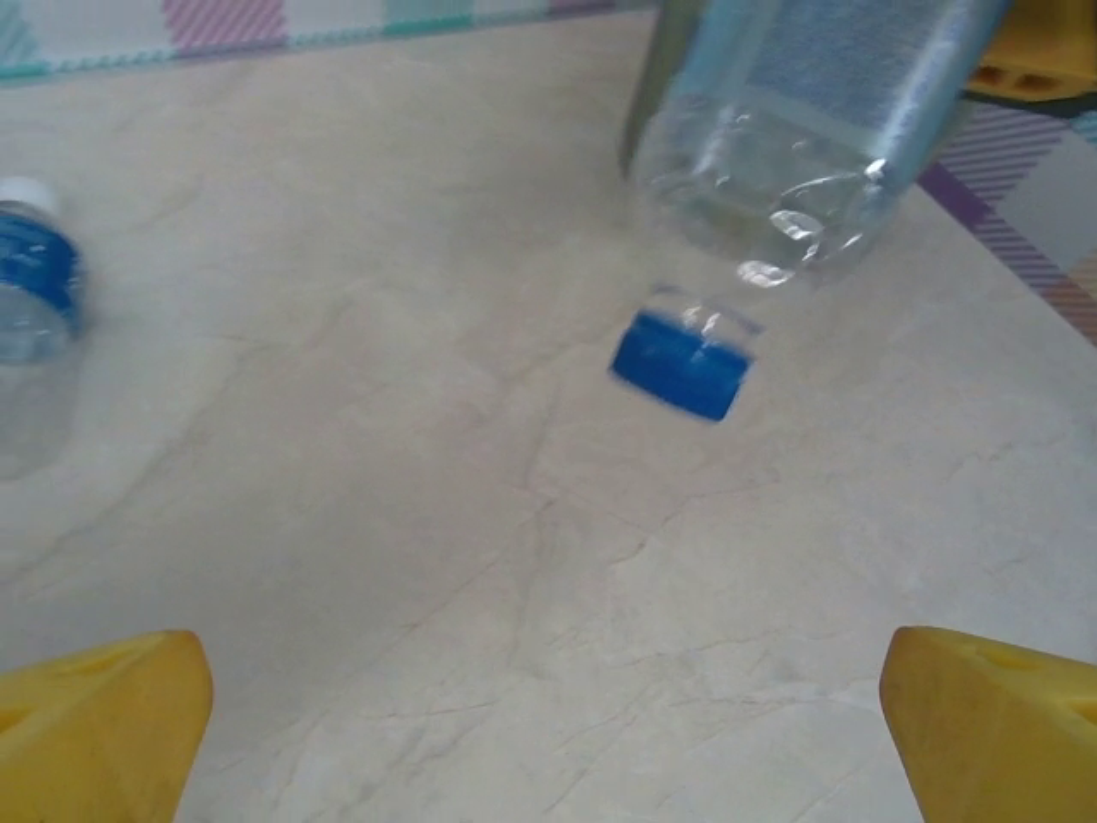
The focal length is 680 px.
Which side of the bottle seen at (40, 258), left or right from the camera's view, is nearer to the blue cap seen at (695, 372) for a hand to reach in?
Right.
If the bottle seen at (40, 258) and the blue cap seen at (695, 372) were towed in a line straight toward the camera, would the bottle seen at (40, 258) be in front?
No.
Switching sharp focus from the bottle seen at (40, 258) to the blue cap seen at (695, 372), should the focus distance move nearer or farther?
Nearer.
